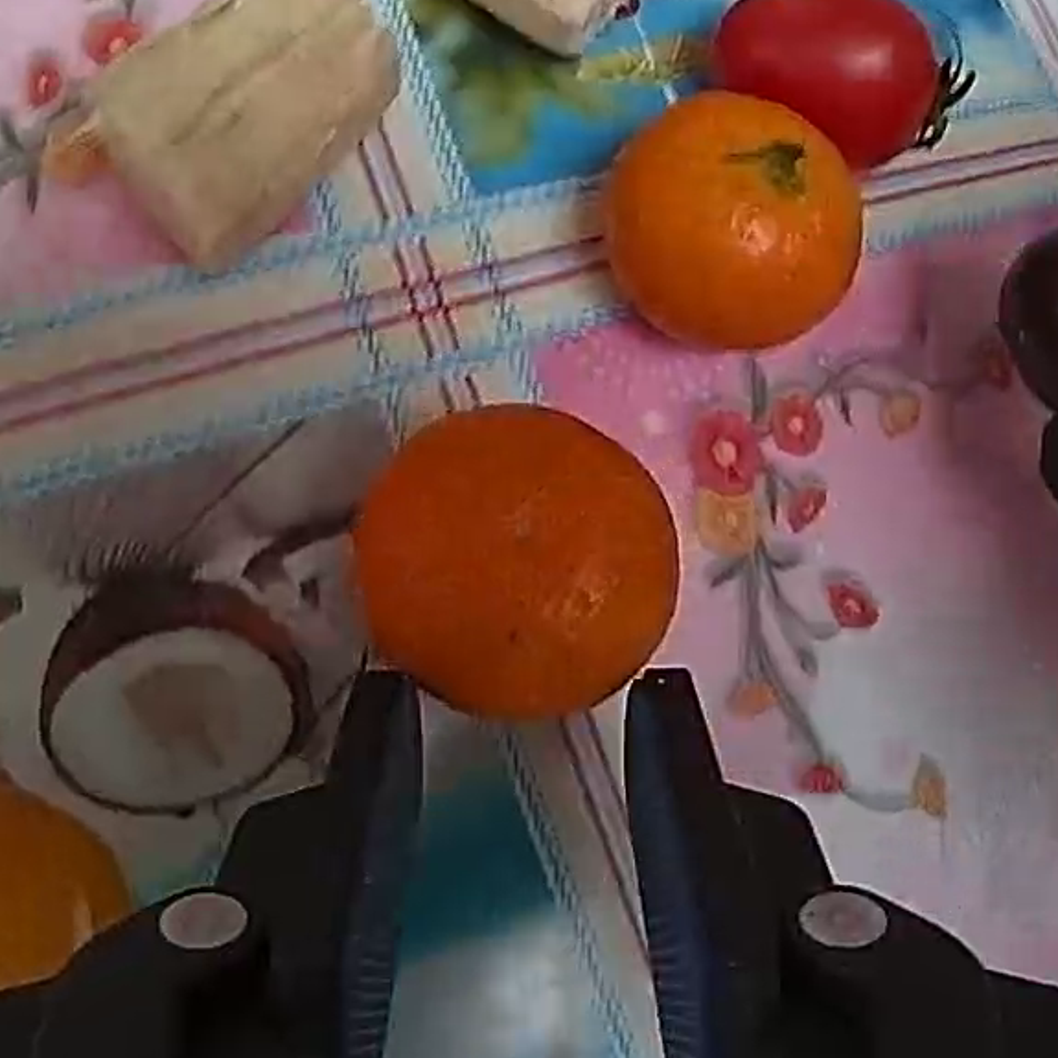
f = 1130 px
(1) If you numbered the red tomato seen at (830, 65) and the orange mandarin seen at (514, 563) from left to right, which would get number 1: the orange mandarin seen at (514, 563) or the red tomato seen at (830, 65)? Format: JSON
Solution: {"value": "the orange mandarin"}
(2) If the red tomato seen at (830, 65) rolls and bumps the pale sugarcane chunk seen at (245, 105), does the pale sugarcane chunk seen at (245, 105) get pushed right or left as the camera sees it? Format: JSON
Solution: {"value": "left"}
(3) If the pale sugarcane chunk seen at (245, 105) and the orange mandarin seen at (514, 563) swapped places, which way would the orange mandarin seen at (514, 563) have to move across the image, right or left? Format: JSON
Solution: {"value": "left"}
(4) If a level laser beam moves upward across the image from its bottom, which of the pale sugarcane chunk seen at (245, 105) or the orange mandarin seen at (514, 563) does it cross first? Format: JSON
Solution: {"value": "the orange mandarin"}
